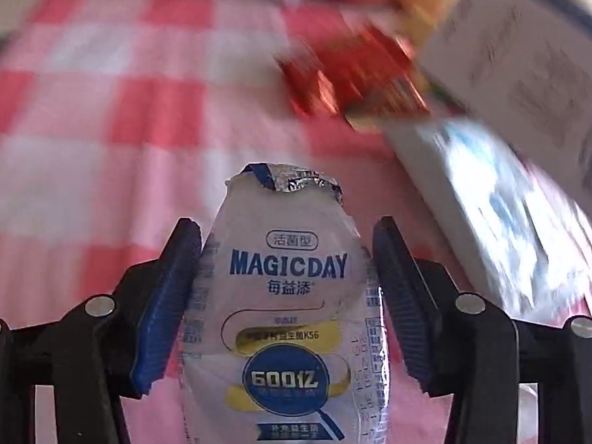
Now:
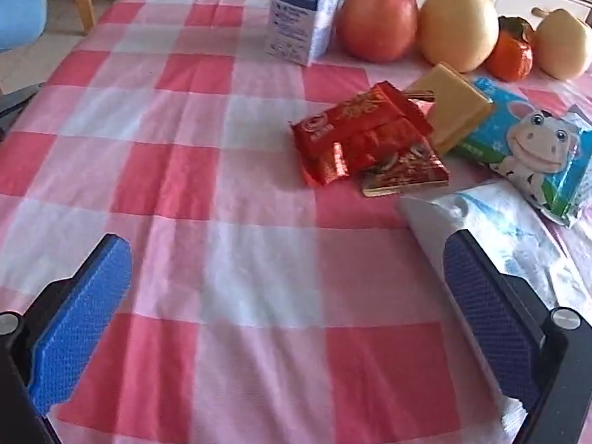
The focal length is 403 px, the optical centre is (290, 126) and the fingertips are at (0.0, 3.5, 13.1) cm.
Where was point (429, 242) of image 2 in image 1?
[417, 174]
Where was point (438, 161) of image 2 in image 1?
[420, 97]
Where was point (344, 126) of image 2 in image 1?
[331, 62]
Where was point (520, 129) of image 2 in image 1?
[494, 73]
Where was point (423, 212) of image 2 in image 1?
[409, 144]
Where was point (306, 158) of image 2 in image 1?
[294, 91]
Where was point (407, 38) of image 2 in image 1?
out of view
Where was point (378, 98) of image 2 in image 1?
[362, 36]
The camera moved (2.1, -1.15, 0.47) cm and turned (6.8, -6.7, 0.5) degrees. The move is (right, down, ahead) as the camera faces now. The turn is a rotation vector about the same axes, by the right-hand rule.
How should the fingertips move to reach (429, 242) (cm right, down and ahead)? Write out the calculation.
Match in image 1: (417, 174)
Lens distortion: too large to triangulate
Estimated depth: about 18.8 cm
Right of the camera: about 7.0 cm
Down from the camera: about 5.8 cm
Offset = (right, down, depth) - fingertips = (7.0, 5.8, 18.8) - (0.0, 3.5, 13.1) = (7.0, 2.3, 5.7) cm
Between the fingers? no
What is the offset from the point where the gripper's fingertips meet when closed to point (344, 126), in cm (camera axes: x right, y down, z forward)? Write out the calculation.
Match in image 1: (331, 62)
Lens distortion: small
Without the rotation = (331, 62) rotated by (-6.8, 6.7, -0.5) degrees = (378, 109)
Disparity in x = 378 - 344 = 34 px
Pixels from centre = 378 - 290 = 88 px
Depth = (focal length * move right - pixels from centre * move ahead) / disparity = (403 * 2.1 - 88 * 0.47) / 34 = (846.3 - 41.36) / 34 = 804.94 / 34 = 23.7 cm
Right of the camera = (x - centre x) * depth / focal length = (344 - 290) * 23.7 / 403 = 3.2 cm
Down from the camera = (y - centre y) * depth / focal length = (126 - 126) * 23.7 / 403 = 0.0 cm
Offset = (right, down, depth) - fingertips = (3.2, 0.0, 23.7) - (0.0, 3.5, 13.1) = (3.2, -3.5, 10.6) cm
Between the fingers? no
